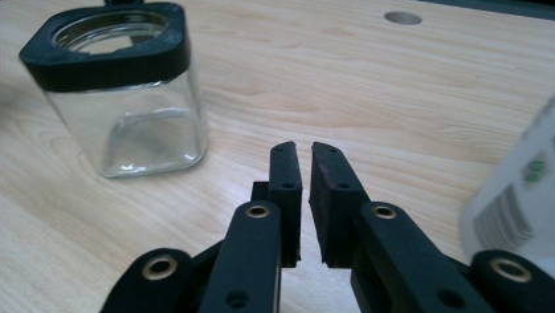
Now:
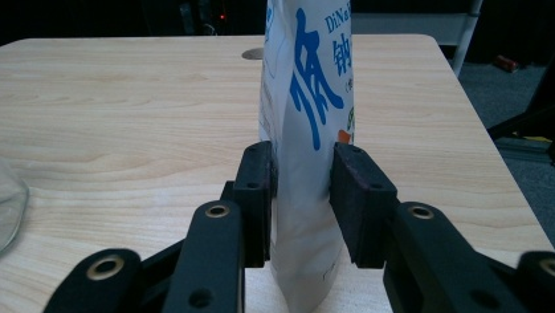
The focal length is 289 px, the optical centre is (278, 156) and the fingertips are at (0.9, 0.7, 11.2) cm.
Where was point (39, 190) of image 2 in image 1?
[209, 113]
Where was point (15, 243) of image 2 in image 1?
[203, 160]
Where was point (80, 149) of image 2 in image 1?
[238, 81]
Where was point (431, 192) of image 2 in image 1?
out of view
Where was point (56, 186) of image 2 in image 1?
[224, 112]
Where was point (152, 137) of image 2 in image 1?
[310, 84]
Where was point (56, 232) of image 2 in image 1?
[238, 158]
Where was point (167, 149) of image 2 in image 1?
[330, 100]
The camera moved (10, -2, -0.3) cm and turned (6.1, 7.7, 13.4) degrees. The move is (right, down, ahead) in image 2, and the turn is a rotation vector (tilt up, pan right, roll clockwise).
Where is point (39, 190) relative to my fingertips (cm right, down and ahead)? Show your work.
In image 1: (209, 113)
Lens distortion: small
Without the rotation = (209, 113) rotated by (-6.1, -7.7, -13.4) degrees = (162, 165)
Shift in x = 162 - 39 = 123 px
Pixels from centre = 162 - 278 = -116 px
Depth = (focal length * move right - pixels from centre * move ahead) / shift = (289 * 10 - (-116) * (-0.3)) / 123 = (2890 - 34.8) / 123 = 2855.2 / 123 = 23.2 cm
Right of the camera: about -19.5 cm
Down from the camera: about 2.8 cm
From the fingertips = (right, down, depth) - fingertips = (-19.5, 2.8, 23.2) - (0.9, 0.7, 11.2) = (-20.4, 2.1, 12.0) cm
Is that point where the fingertips would close? no
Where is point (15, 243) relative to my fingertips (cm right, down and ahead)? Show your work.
In image 1: (203, 160)
Lens distortion: small
Without the rotation = (203, 160) rotated by (-6.1, -7.7, -13.4) degrees = (166, 215)
Shift in x = 166 - 15 = 151 px
Pixels from centre = 166 - 278 = -112 px
Depth = (focal length * move right - pixels from centre * move ahead) / shift = (289 * 10 - (-112) * (-0.3)) / 151 = (2890 - 33.6) / 151 = 2856.4 / 151 = 18.9 cm
Right of the camera: about -17.4 cm
Down from the camera: about 5.7 cm
From the fingertips = (right, down, depth) - fingertips = (-17.4, 5.7, 18.9) - (0.9, 0.7, 11.2) = (-18.3, 5.0, 7.7) cm
Is that point where the fingertips would close? no
